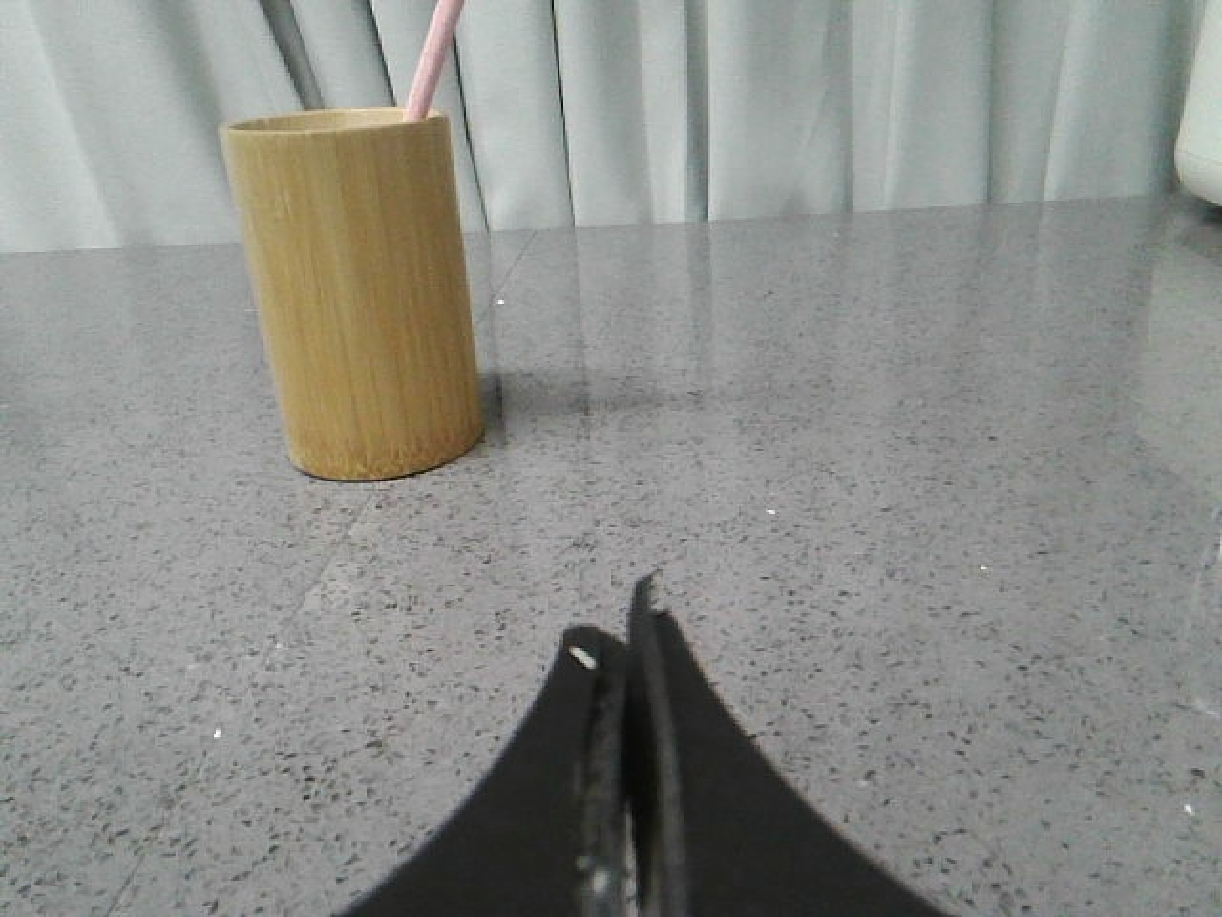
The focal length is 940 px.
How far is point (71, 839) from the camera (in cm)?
21.3
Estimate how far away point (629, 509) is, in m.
0.333
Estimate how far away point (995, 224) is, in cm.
67.5
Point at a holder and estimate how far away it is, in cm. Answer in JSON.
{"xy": [359, 293], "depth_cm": 33.4}
